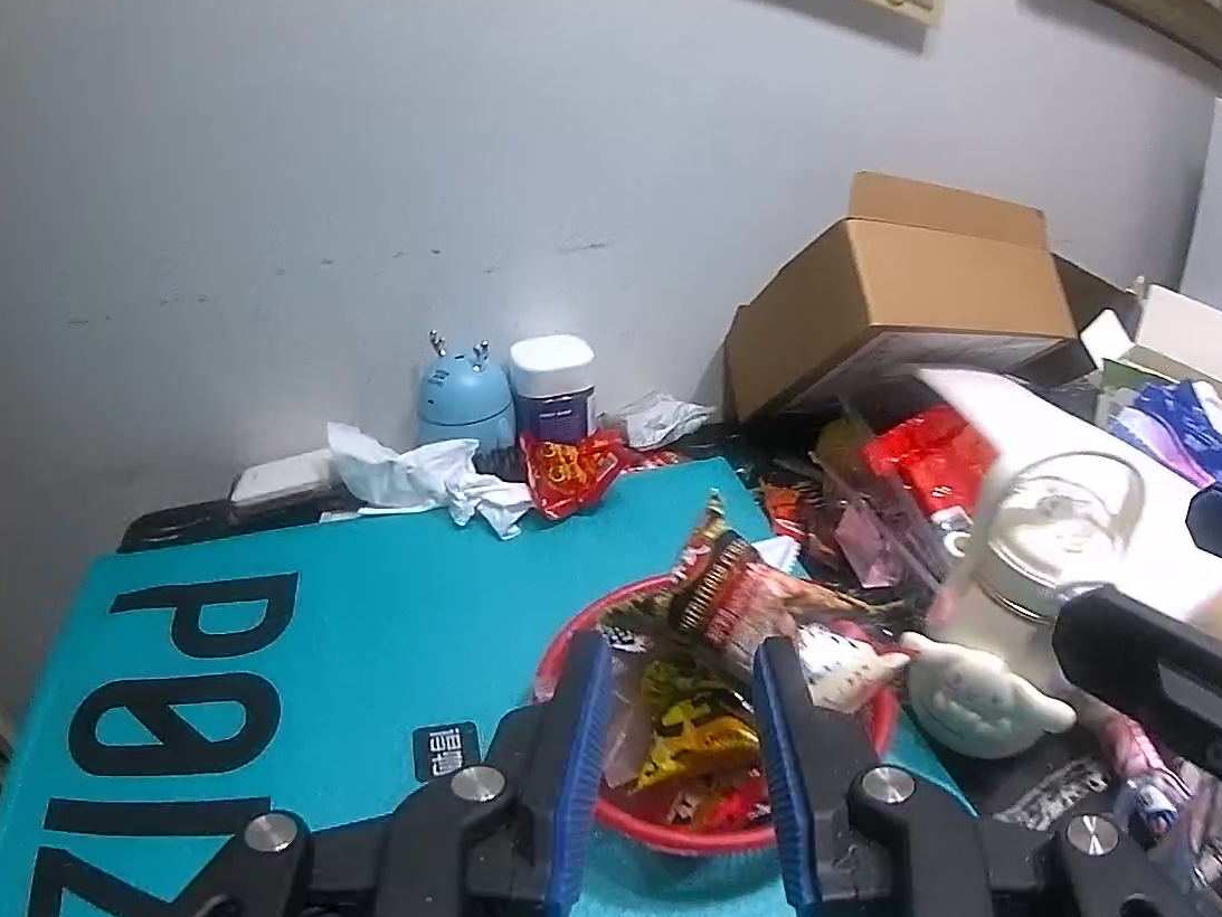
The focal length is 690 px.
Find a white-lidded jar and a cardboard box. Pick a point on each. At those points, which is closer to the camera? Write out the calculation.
White-lidded jar: pixel (551, 370), depth ≈ 55.0 cm
Cardboard box: pixel (930, 274), depth ≈ 46.9 cm
Compare the depths: 46.9 < 55.0
Answer: cardboard box
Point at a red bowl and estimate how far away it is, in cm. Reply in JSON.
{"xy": [675, 834], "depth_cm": 25.9}
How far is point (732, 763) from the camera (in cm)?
28.2
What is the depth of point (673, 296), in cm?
61.9
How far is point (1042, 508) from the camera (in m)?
0.309
